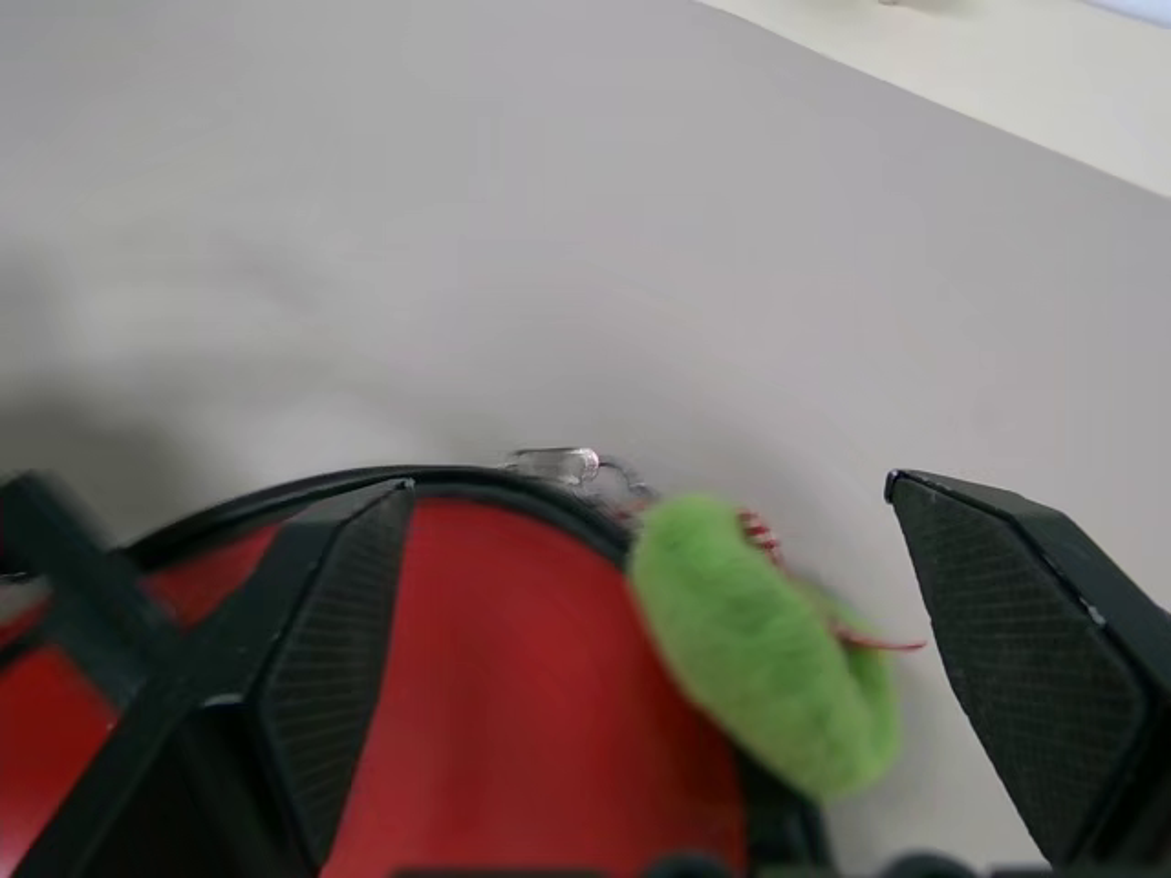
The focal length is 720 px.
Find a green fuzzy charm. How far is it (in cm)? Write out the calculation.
Position in the image: (760, 641)
Opposite edges: (637, 540), (892, 760)
Span in the image = sqrt((892 - 637)^2 + (760 - 540)^2) = 337 px
Real span: about 6.3 cm
Distance from the camera = focal length * real span / span in the image = 720 * 6.3 / 337 = 13.5 cm
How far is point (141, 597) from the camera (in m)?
0.141
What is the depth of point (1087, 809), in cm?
6.4
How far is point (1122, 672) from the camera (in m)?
0.061
